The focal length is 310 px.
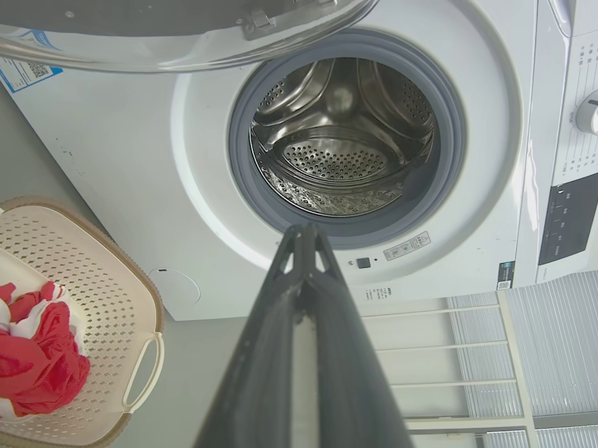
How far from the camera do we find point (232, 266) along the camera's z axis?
1.919 ft

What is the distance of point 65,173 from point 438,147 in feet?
2.052

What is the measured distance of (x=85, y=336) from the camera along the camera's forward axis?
1.698 feet

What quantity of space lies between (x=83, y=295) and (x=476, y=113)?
658 millimetres

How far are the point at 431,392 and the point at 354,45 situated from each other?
1732 millimetres

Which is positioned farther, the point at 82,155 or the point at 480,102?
the point at 82,155

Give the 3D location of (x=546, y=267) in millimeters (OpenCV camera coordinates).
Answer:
(419, 75, 498)

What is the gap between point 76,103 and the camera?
440 mm

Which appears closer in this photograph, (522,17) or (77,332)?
(522,17)

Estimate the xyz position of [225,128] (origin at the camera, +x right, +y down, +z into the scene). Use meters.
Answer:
(-0.109, -0.140, 0.449)

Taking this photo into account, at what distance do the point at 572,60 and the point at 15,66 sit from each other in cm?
72.9

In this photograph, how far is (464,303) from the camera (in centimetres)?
161.7

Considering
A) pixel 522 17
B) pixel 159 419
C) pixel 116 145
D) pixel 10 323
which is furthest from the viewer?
pixel 159 419

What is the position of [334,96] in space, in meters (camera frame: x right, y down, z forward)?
(0.088, -0.321, 0.756)

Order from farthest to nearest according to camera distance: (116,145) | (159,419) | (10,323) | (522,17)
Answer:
1. (159,419)
2. (116,145)
3. (10,323)
4. (522,17)

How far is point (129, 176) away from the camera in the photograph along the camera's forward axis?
50.1 centimetres

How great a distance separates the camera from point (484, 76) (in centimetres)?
35.7

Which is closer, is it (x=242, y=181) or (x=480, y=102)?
(x=480, y=102)

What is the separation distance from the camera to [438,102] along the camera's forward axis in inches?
15.25

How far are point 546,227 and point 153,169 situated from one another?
2.042 ft

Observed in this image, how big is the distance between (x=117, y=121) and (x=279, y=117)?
0.442 meters

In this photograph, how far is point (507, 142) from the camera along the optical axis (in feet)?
1.296

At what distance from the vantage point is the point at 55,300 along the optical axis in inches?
18.42
